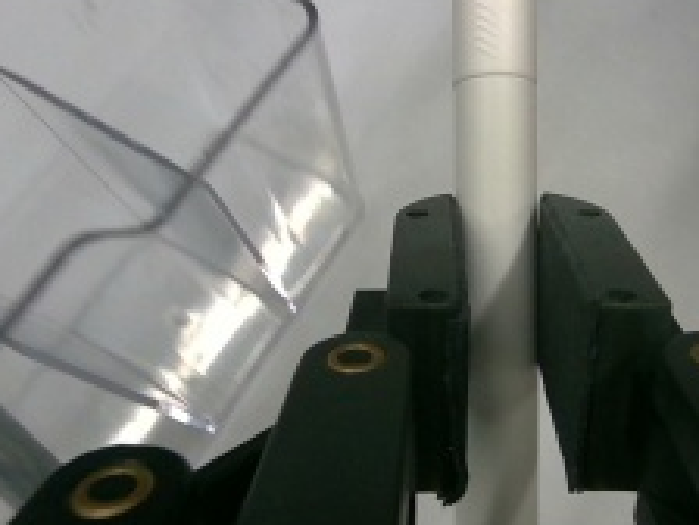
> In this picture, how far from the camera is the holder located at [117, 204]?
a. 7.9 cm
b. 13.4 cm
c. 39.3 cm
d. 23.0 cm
d
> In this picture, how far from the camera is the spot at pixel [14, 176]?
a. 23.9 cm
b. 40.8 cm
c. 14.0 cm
a
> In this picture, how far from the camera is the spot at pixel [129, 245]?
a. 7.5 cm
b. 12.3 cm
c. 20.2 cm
b
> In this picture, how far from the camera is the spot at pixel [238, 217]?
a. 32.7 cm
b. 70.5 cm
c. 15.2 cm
c
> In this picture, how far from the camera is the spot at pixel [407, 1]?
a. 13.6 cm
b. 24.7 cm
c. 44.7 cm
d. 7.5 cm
b
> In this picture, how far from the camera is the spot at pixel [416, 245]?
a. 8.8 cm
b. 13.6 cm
a
